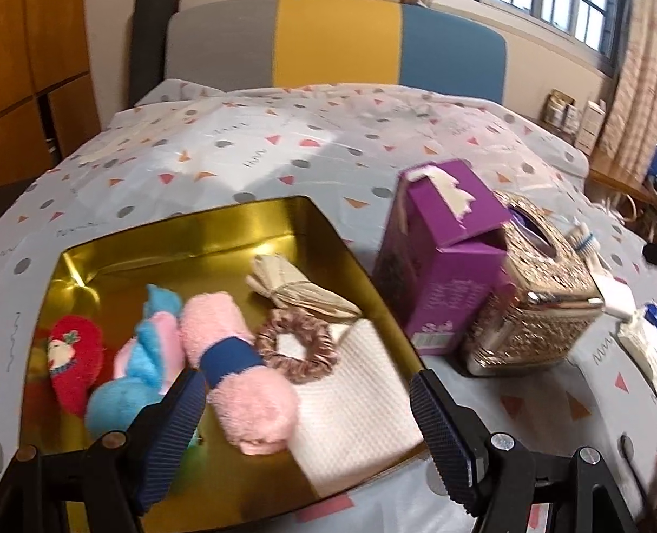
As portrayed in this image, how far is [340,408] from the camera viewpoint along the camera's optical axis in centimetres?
21.2

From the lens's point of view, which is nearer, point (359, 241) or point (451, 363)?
point (451, 363)

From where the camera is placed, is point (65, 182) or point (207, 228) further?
point (65, 182)

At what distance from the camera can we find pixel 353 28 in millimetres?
821

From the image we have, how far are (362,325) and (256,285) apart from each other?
10.1 centimetres

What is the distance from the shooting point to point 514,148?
61.1 cm

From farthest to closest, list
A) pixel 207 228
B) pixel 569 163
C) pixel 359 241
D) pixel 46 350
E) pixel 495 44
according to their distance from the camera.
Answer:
pixel 495 44, pixel 569 163, pixel 359 241, pixel 207 228, pixel 46 350

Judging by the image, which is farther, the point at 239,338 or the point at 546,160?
the point at 546,160

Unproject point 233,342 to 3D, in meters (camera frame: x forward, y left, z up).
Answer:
(0.218, 0.065, -0.052)

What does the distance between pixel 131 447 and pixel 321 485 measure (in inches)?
6.04

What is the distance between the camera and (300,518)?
0.546ft

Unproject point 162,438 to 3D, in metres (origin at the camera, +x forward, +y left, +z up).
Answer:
(0.069, 0.042, -0.044)

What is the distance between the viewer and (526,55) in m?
1.019

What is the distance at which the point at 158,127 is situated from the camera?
664 mm

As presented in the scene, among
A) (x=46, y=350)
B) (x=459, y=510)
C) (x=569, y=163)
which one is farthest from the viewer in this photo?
(x=569, y=163)

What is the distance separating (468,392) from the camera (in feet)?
0.816

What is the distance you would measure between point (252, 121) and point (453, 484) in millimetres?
651

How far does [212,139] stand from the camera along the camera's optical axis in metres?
0.541

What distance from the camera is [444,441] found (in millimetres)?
80

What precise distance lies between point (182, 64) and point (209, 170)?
724 millimetres

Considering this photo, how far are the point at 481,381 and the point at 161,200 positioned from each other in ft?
1.465

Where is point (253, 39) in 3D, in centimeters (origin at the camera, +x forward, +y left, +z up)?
(83.5, 21.9, 70.7)

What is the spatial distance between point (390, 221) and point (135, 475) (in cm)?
26.5
